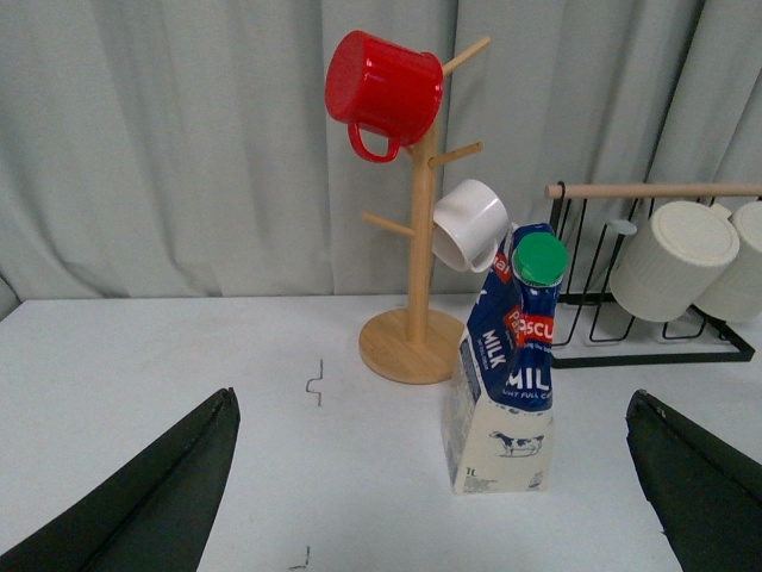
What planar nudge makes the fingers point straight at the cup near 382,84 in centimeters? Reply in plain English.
Shift 0.7 cm to the left and 3.0 cm up.
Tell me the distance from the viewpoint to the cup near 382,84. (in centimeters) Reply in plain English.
I'd say 33.1 cm.
